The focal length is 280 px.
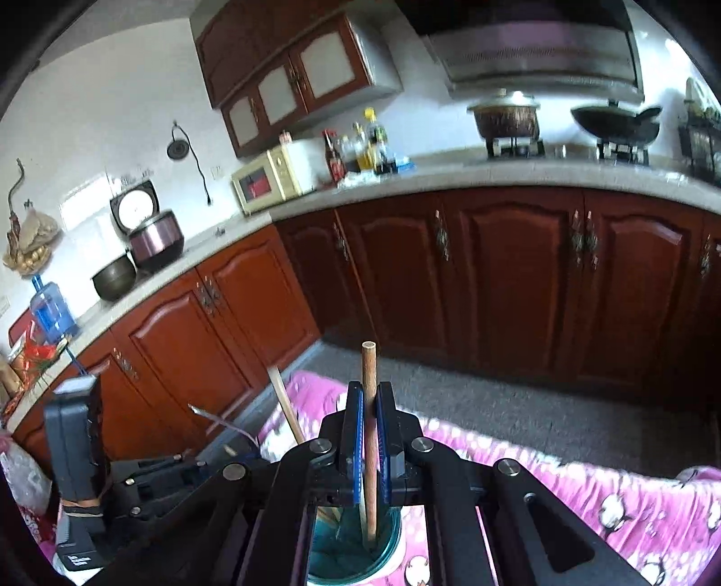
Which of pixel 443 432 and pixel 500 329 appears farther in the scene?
pixel 500 329

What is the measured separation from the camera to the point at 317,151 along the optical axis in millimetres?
1288

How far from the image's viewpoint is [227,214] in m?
1.48

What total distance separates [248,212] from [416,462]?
1.72 meters

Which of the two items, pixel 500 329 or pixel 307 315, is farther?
pixel 307 315

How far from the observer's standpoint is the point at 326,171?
1.35 meters

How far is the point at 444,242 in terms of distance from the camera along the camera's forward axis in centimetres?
79.1

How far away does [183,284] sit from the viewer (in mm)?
900

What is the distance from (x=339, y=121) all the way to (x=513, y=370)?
4.854 feet

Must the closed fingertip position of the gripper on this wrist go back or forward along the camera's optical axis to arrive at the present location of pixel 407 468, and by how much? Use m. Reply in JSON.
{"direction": "back", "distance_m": 0.055}

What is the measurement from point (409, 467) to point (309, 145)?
5.046 ft

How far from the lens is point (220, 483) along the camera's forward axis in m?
0.06

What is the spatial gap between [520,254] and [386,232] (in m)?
0.43

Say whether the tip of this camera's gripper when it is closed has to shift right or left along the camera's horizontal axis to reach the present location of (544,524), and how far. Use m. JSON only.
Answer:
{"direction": "right", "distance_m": 0.045}

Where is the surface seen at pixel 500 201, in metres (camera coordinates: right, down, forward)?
(0.359, -0.310, 0.615)

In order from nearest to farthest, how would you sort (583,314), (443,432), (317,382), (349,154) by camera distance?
(443,432) → (317,382) → (583,314) → (349,154)

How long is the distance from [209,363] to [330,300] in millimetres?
616

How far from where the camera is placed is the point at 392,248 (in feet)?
3.02

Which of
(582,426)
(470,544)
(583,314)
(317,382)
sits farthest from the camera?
(582,426)

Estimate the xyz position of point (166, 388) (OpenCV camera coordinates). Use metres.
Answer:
(-0.779, 0.272, 0.881)

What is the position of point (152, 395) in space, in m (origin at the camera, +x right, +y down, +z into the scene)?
(-0.823, 0.294, 0.827)

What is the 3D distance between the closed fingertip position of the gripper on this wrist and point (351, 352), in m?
1.31

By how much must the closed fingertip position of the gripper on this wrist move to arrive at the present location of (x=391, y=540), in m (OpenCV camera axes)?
(0.021, 0.136, 0.038)

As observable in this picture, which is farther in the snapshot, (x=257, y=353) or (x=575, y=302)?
(x=257, y=353)

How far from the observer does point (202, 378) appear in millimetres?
1005

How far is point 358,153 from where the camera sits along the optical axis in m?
1.07

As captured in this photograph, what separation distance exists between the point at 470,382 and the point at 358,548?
98.8cm
